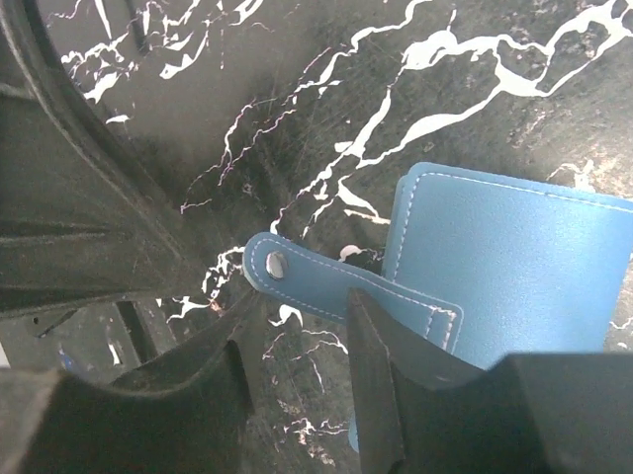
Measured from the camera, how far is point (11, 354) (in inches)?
12.03

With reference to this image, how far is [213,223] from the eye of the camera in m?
0.22

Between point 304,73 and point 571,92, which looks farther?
point 304,73

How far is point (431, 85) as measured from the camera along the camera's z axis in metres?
0.17

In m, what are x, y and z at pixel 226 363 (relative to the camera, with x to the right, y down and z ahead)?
(-0.018, 0.026, 0.086)

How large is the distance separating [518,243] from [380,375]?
0.07 metres

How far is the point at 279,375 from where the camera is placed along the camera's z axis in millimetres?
206

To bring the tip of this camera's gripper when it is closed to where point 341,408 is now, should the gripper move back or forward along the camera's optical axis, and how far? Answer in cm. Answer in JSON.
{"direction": "forward", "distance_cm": 4.3}

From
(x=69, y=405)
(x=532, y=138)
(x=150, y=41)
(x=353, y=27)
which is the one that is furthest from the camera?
(x=150, y=41)

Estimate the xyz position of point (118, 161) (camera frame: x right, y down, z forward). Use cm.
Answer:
(-5.8, -2.2, 12.5)

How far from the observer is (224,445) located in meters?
0.08

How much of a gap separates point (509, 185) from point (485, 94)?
0.05m

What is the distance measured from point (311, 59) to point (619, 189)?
5.05 inches

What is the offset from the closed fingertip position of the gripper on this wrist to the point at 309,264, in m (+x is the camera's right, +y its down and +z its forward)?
(0.007, -0.010, -0.005)

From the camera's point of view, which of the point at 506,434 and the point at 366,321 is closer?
the point at 506,434

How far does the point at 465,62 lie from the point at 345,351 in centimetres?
12.7

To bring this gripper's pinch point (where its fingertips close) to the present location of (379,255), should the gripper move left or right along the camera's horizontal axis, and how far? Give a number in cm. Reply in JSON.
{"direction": "right", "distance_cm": 3.6}

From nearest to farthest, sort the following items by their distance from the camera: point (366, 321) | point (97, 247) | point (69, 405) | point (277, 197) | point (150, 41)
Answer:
point (69, 405)
point (366, 321)
point (97, 247)
point (277, 197)
point (150, 41)

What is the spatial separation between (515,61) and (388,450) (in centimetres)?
13.8

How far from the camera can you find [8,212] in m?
0.11

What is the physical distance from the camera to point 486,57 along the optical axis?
157 millimetres

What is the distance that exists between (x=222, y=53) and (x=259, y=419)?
0.595 feet

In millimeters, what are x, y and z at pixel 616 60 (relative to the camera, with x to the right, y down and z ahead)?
(98, -57, 140)

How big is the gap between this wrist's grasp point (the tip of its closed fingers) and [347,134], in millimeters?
74

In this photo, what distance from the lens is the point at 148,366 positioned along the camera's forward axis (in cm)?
8.0

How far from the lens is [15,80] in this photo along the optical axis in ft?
0.32

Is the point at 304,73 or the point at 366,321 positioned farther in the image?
the point at 304,73
